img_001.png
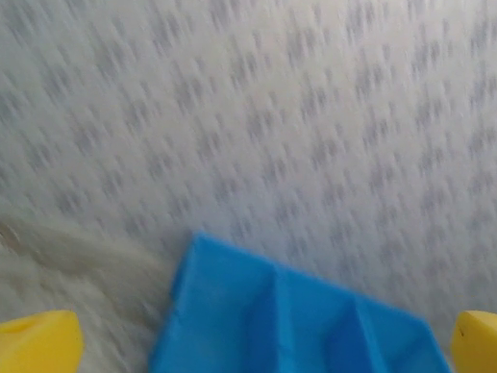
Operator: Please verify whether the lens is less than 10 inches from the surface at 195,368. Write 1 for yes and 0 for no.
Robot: 0
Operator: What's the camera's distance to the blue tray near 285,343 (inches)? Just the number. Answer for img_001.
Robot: 19.2
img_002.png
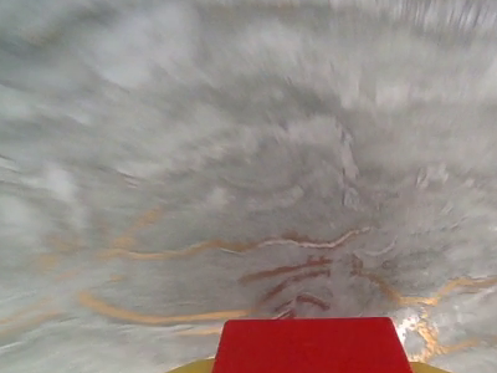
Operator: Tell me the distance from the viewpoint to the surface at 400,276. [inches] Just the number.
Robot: 4.6
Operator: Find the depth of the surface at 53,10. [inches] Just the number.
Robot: 4.5
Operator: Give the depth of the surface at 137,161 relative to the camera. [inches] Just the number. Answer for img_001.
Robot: 23.8
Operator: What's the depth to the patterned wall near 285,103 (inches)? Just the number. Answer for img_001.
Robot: 22.3
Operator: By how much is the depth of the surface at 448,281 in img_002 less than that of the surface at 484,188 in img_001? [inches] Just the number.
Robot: 21.4
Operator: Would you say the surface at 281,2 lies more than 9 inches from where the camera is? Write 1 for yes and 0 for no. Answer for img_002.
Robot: 0
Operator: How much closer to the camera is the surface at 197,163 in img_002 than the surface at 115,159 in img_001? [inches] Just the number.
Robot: 19.2
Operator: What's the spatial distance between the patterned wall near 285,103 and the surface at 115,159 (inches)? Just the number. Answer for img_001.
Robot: 11.0
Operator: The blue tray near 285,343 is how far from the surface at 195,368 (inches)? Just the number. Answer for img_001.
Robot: 5.2
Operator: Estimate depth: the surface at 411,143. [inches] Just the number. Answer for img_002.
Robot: 4.4
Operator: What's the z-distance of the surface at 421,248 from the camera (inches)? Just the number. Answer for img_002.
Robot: 4.5
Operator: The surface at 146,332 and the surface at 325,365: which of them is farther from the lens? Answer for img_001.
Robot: surface at 325,365
